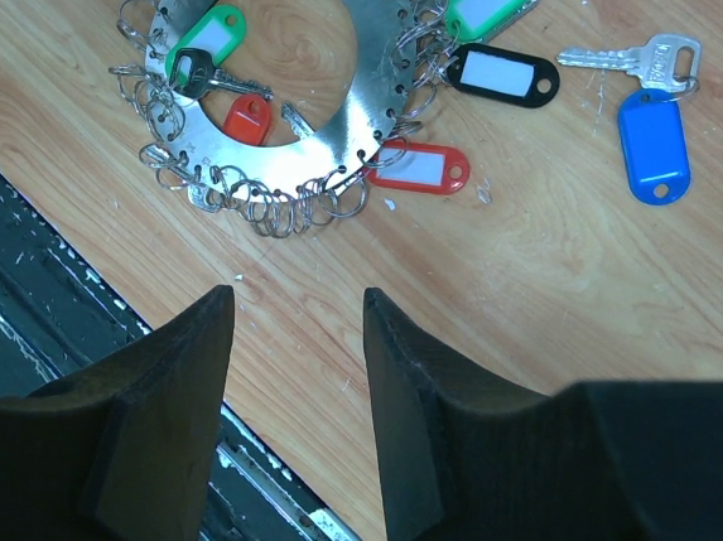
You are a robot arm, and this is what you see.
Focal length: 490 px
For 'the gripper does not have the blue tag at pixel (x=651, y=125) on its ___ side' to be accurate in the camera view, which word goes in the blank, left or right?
Left
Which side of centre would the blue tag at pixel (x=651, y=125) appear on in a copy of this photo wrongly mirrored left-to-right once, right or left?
Left
